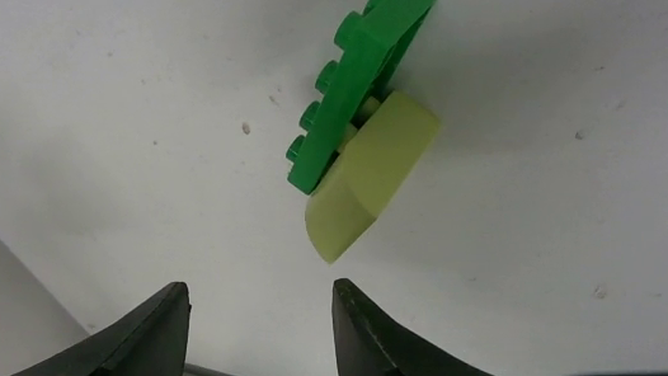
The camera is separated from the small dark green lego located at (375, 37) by 5 inches.
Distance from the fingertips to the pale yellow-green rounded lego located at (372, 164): 2 inches.
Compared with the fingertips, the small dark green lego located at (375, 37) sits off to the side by 1 inch right.
